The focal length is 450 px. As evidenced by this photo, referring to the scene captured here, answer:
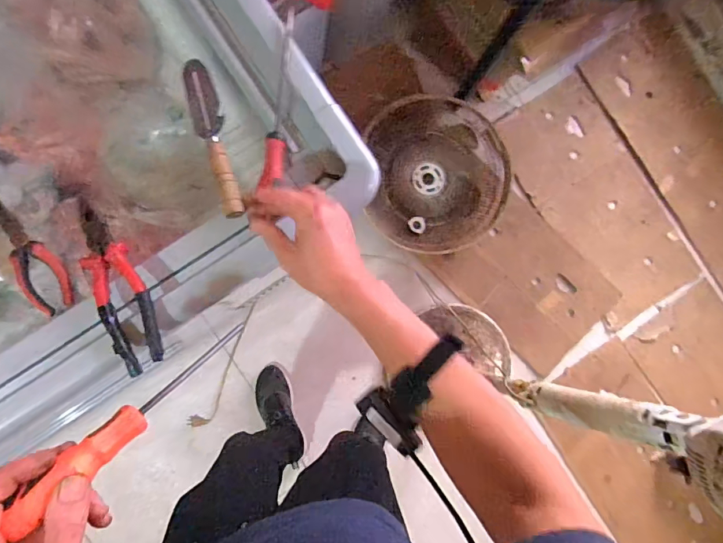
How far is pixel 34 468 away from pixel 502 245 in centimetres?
124.6

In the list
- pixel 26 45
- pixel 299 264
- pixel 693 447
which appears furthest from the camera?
pixel 26 45

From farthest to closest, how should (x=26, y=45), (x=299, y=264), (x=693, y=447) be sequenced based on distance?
(x=26, y=45)
(x=693, y=447)
(x=299, y=264)

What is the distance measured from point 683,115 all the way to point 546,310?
74.5cm

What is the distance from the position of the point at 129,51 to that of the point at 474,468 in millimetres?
718

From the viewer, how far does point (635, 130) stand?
1.48 meters

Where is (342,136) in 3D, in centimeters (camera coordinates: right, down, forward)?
(-2.4, -16.0, 54.6)

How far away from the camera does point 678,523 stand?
1393 mm

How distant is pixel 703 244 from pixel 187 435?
65.51 inches

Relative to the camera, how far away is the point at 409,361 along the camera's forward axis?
40.1 cm

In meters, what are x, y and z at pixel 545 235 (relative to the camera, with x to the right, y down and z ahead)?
(0.527, -0.102, 1.347)

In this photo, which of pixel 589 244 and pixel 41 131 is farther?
pixel 589 244

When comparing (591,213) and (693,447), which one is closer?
(693,447)

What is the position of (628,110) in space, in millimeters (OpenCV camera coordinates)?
(826, -498, 1481)

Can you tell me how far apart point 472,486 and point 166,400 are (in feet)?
3.46

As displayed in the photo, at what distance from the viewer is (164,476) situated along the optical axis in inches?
46.41

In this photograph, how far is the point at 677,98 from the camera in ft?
4.83

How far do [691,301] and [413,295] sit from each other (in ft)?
2.70

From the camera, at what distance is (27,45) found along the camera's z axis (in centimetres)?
60.6

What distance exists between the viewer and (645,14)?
1.43 metres

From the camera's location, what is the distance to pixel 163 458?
118.9 centimetres

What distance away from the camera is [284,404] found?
121.7 cm

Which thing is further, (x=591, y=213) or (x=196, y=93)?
(x=591, y=213)
